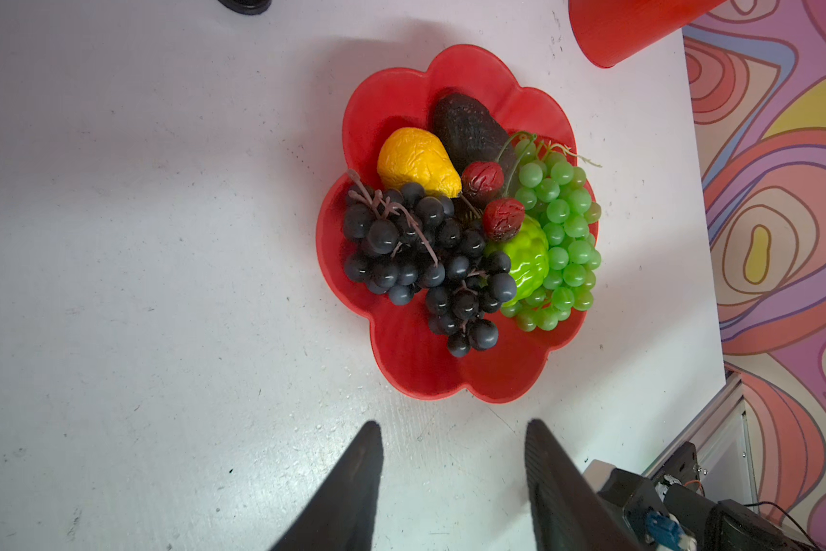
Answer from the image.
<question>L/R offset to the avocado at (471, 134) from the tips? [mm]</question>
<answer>Right 17 mm</answer>
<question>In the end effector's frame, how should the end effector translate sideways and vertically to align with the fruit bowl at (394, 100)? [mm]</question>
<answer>Left 37 mm, up 78 mm</answer>
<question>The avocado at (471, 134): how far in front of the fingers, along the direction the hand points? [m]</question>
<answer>0.190 m</answer>
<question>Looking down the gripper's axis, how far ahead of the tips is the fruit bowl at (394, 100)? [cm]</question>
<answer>18.5 cm</answer>
